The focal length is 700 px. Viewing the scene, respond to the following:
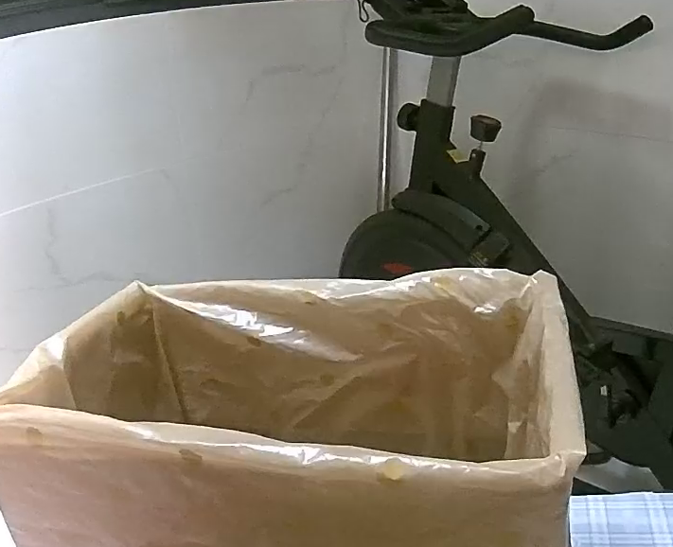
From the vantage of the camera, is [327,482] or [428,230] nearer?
[327,482]

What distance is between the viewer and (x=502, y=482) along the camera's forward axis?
0.830ft

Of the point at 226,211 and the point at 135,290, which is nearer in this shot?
the point at 135,290

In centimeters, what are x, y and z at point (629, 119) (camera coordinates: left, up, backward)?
(-56.6, 32.1, -130.4)

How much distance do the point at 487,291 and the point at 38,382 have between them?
28.6cm

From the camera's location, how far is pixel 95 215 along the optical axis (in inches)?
52.37

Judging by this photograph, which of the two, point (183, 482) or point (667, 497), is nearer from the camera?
point (183, 482)

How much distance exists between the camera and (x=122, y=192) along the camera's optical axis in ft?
4.479

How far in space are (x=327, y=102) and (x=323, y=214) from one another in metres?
0.268

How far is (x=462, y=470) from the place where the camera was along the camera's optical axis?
258 millimetres

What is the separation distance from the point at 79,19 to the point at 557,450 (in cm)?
135.7

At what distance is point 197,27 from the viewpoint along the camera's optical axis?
1423mm

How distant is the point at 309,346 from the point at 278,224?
115.3 centimetres

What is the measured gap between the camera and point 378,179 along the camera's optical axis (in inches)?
69.56

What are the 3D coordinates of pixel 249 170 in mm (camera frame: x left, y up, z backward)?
(193, 228, -1553)

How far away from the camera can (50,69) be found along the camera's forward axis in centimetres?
123.1

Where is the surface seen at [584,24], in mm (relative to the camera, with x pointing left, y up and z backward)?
(-480, 523, -1323)

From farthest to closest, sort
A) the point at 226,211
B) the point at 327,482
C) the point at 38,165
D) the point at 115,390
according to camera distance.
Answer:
the point at 226,211 > the point at 38,165 > the point at 115,390 > the point at 327,482

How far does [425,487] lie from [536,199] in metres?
1.334

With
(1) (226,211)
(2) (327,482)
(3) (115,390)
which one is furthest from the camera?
(1) (226,211)

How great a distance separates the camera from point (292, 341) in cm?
49.2

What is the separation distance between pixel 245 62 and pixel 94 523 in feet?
4.333

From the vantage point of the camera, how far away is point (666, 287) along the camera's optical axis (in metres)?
1.317
